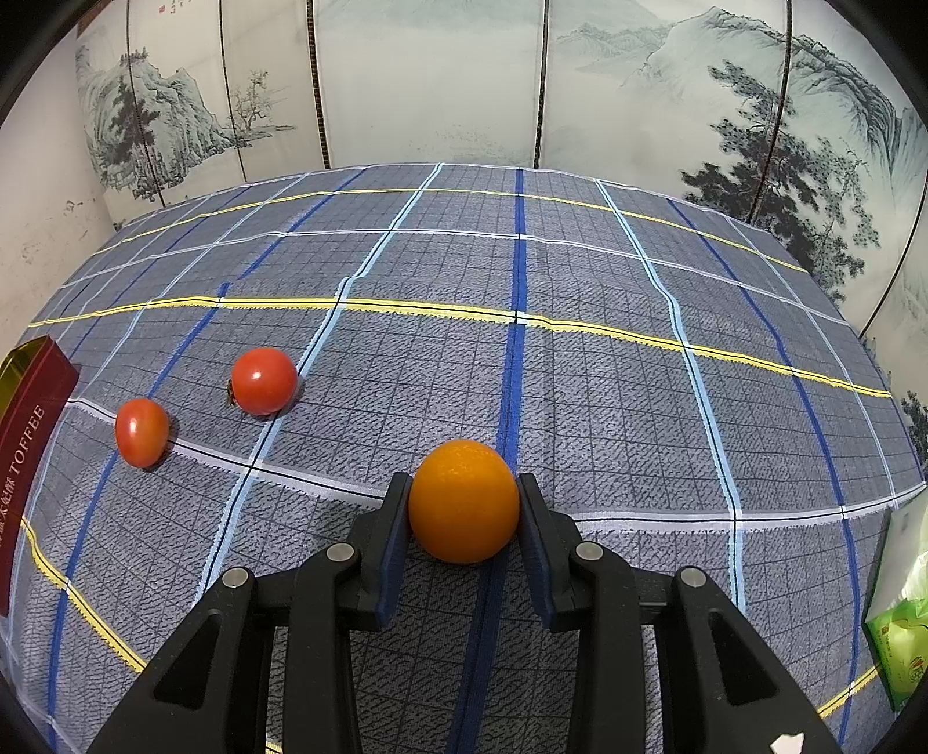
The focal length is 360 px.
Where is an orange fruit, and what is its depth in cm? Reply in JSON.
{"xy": [462, 493], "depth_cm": 9.4}
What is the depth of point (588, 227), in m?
0.275
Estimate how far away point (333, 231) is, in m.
0.269
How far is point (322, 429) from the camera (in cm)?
14.4
